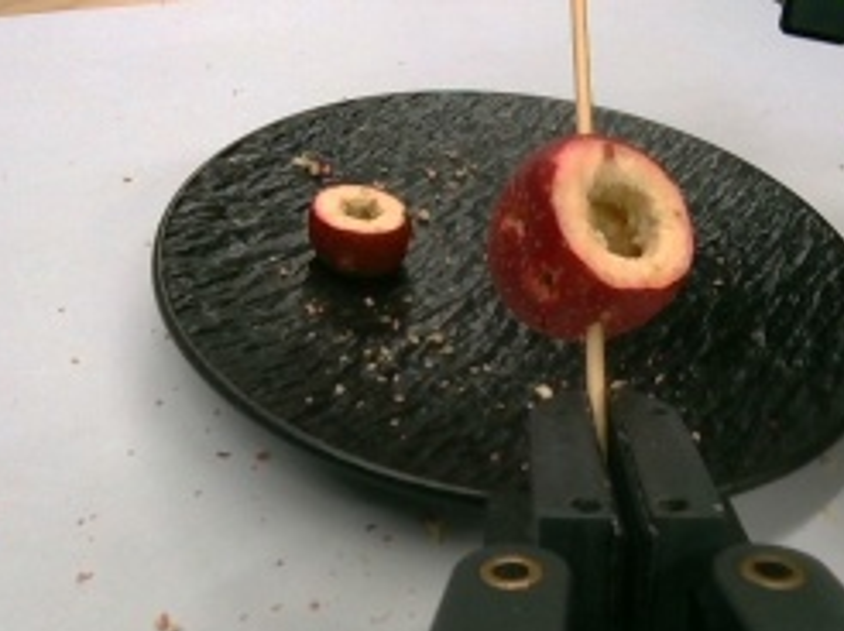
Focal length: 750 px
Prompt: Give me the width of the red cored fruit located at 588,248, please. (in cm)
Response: Close to 2.5cm.

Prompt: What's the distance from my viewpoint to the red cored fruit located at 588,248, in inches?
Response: Looks like 3.4in.

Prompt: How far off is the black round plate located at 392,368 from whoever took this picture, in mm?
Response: It's roughly 189mm from the lens.

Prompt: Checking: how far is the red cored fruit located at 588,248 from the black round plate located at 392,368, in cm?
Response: approx 11.0cm

